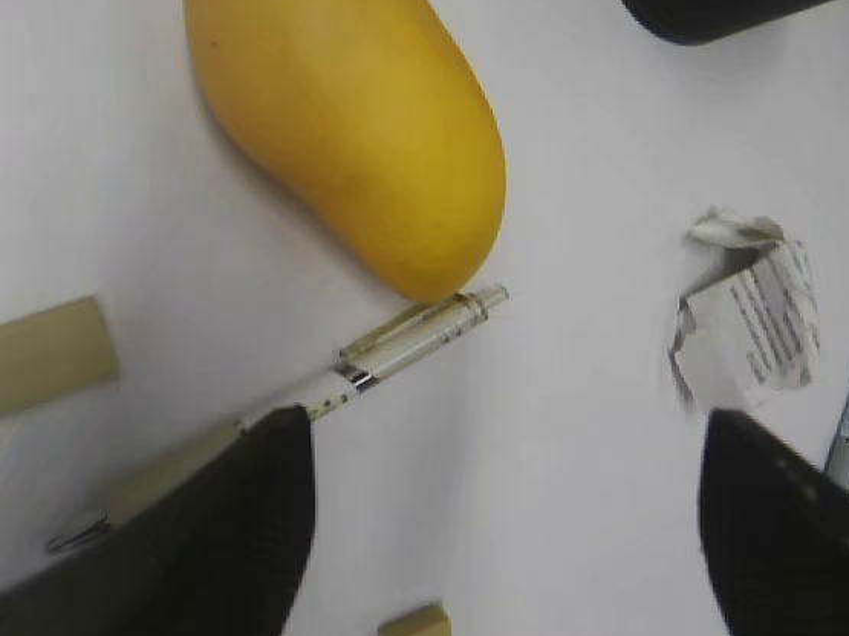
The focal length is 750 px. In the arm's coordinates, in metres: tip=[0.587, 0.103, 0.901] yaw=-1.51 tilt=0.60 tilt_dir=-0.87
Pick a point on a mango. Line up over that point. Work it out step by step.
Mango: at (344, 106)
Going straight down, the gripper lands at: (303, 352)
Offset right in the picture ~ -0.003 m
Offset up in the picture ~ 0.067 m
Picture right, in the arm's axes = (cos(yaw), sin(yaw)) = (cos(-1.51), sin(-1.51)) = (0.061, -0.998)
Picture up, in the arm's axes = (-sin(yaw), cos(yaw)) = (0.998, 0.061)
Move = offset right * picture right + offset up * picture up = -0.003 * (0.061, -0.998) + 0.067 * (0.998, 0.061) = (0.067, 0.007) m
New position = tip + move = (0.587, 0.103) + (0.067, 0.007) = (0.654, 0.110) m
Distance to move = sqrt(0.067**2 + 0.007**2) = 0.067 m
Lined up already (within 0.02 m)? 0.067 >= 0.02, so no
